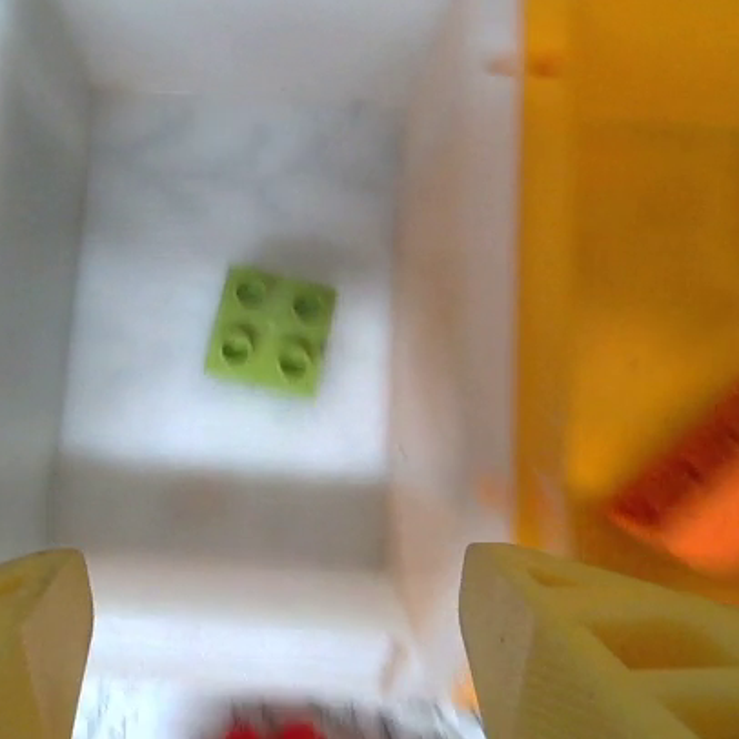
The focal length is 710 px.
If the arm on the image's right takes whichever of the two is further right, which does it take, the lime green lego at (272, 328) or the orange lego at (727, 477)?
The orange lego.
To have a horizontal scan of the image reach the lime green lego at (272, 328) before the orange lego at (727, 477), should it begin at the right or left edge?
Left.
